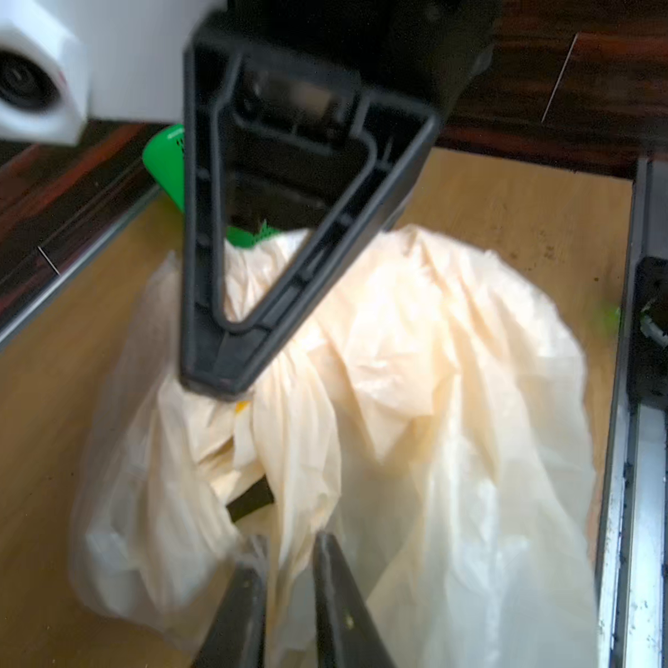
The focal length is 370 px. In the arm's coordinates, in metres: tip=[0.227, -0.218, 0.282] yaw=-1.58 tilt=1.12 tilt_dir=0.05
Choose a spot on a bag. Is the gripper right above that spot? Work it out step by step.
Bag: at (409, 423)
Going straight down, the gripper lands at: (284, 550)
Error right in the image ≈ 0.034 m
Error up in the image ≈ 0.022 m
Image right, in the arm's axes = (cos(yaw), sin(yaw)) = (cos(-1.58), sin(-1.58)) = (-0.009, -1.000)
Image up, in the arm's axes = (-sin(yaw), cos(yaw)) = (1.000, -0.009)
Move = error right × image right + error up × image up = 0.034 × (-0.009, -1.000) + 0.022 × (1.000, -0.009) = (0.022, -0.034) m
Target = tip + move = (0.227, -0.218) + (0.022, -0.034) = (0.249, -0.252) m
Distance to move = √(0.022² + (-0.034)²) = 0.040 m
Lined up (within 0.02 m)? 0.040 ≥ 0.02, so no
